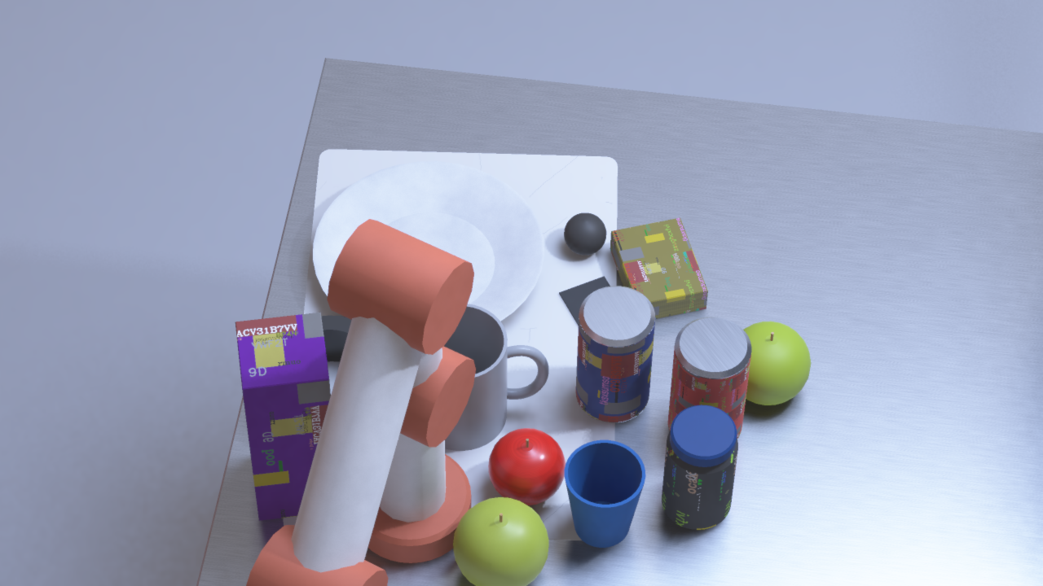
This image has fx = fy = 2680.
- How far is the box at 283,405 located from the ball at 585,233?
- About 41 cm.
- What distance is there between the jar at 700,467 and the cup at 604,491?
- 11 cm
- Distance from camera: which is greater, pixel 82,325 or the ball at 585,233?
- My answer is pixel 82,325.
- what is distance of the cup at 604,491 to the camera
- Estimated at 232 cm.
- Given pixel 123,344 and the box at 283,405, return the one farther from the camera.
- The more distant is pixel 123,344.
